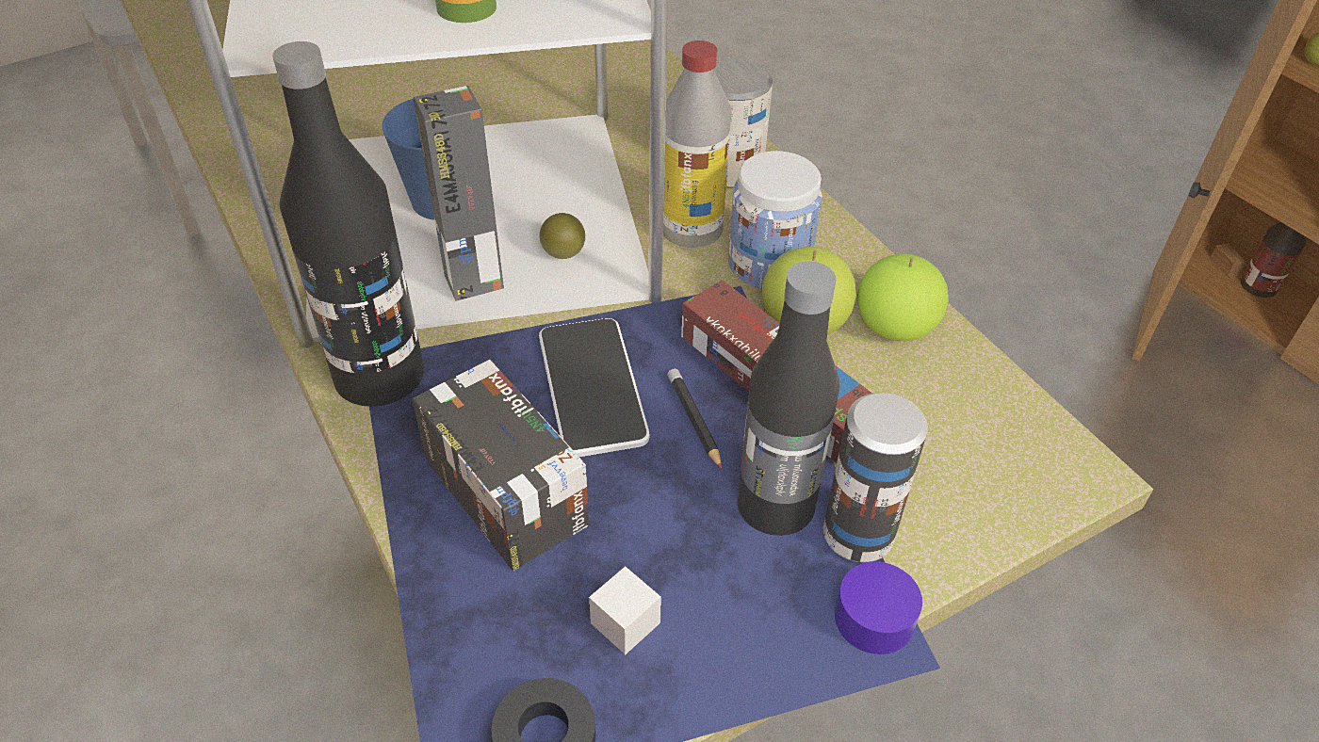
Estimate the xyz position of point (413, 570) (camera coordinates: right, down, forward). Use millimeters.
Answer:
(-178, 144, 775)

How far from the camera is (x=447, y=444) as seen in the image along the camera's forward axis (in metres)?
0.763

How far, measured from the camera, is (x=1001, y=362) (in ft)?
3.043

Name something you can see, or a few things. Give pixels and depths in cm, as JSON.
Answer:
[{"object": "ball", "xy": [562, 235], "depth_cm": 97.4}, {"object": "jar", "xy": [772, 212], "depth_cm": 92.2}]

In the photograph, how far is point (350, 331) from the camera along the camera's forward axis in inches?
32.26

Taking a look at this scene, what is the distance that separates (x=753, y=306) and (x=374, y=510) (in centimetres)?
35.1

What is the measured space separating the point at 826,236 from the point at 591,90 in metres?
0.350

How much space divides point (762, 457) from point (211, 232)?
1.824m

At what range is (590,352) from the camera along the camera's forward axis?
0.917 meters

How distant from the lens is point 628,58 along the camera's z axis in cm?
126.3

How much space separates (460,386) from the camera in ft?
2.615

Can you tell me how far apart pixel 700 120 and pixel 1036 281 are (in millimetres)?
1428

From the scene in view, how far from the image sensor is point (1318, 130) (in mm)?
1987

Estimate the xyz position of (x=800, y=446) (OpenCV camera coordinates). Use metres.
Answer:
(0.095, 0.051, 0.724)

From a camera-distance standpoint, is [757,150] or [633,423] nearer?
[633,423]

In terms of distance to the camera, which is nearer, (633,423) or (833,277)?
(833,277)

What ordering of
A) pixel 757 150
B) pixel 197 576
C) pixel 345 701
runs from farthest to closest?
1. pixel 197 576
2. pixel 345 701
3. pixel 757 150

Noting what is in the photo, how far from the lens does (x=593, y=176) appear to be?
43.08 inches
